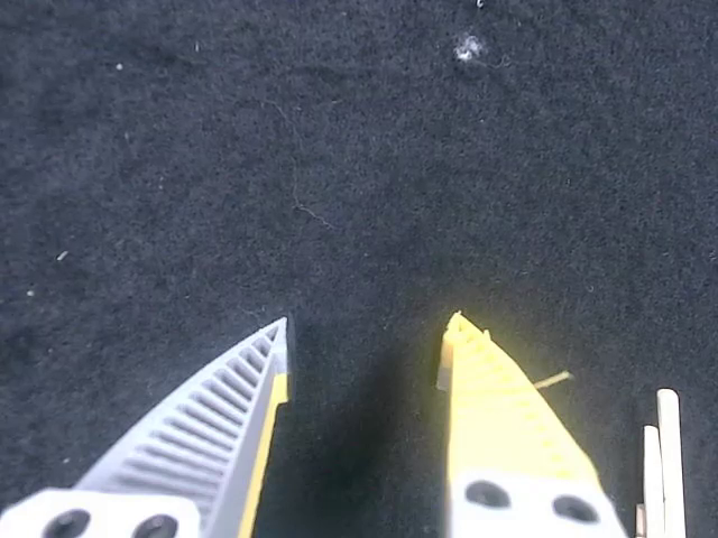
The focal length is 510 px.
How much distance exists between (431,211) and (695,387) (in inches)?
4.99

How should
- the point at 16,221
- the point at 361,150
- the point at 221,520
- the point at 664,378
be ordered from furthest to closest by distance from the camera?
the point at 664,378 → the point at 361,150 → the point at 16,221 → the point at 221,520

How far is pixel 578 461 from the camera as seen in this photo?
0.277 ft

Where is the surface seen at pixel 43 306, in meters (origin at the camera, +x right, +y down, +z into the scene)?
(-0.077, 0.009, 0.124)

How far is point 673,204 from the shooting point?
184mm

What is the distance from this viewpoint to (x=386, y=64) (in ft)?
0.49

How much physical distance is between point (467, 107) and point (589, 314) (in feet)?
0.27

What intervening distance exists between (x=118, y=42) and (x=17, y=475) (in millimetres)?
110

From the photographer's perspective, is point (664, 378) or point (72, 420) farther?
point (664, 378)

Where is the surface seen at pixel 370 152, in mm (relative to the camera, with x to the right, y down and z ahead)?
(4, -34, 148)

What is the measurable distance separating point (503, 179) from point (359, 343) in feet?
0.23

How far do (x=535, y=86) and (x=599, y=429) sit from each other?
0.12 meters

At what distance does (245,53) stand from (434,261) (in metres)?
0.08

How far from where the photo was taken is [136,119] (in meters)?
0.13

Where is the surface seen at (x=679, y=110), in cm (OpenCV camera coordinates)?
(11.6, -5.8, 18.3)

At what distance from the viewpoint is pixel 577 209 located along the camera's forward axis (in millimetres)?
172

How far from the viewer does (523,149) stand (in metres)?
0.16

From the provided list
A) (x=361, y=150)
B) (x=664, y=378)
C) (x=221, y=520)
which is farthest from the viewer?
(x=664, y=378)

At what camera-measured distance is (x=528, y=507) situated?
7.4 cm

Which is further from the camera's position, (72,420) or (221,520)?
(72,420)

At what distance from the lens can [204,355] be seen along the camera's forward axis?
0.449 ft

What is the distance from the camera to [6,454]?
12.3cm
